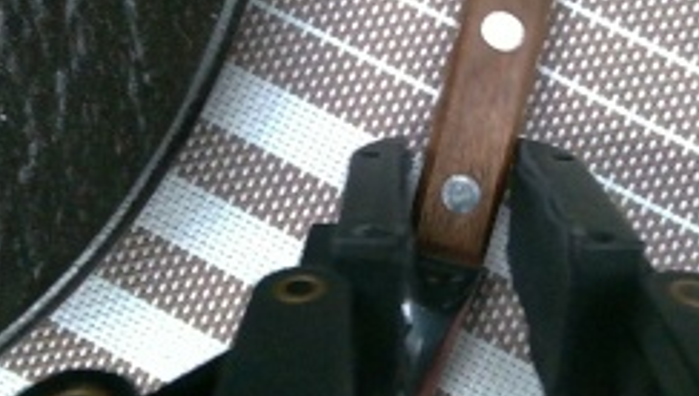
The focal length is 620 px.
1. depth from camera for the brown riveted handle located at (499, 44)
8.6 cm.
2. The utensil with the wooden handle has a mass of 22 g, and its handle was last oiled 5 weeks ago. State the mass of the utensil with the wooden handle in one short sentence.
The utensil has a mass of 22 g.
3. which of pixel (445, 193) and pixel (634, 268) does the camera see from farther away
Pixel (445, 193).
4. I need the depth offset of pixel (73, 24) relative to pixel (373, 185), please.
2.3 cm.
5. How far does the camera sit from pixel (181, 153)?
11.9 cm.
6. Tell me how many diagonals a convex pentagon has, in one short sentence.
A convex pentagon has five diagonals.
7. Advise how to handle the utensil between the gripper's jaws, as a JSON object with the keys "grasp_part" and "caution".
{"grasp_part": "handle", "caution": "keep clear of the metal end, which may be sharp"}
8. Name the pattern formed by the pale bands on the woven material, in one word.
Stripes
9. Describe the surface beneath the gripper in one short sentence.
It is a woven fabric-like surface in brown and white.
